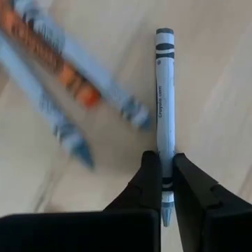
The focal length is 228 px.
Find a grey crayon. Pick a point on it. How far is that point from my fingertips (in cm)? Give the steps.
Where the fingertips would meet: pixel (171, 164), depth ~ 10.9 cm
Grey crayon: pixel (164, 92), depth ~ 9.8 cm
Ahead = object depth - fingertip depth = 9.8 - 10.9 = -1.1 cm
Right of the fingertips ~ -0.4 cm
Down from the fingertips ~ -3.3 cm
Total distance = sqrt(ahead**2 + right**2 + down**2) = sqrt((-1.1)**2 + (-0.4)**2 + (-3.3)**2) = 3.5 cm
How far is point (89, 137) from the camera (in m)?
0.103
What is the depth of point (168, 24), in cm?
10.2
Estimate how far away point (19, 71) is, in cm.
9.5
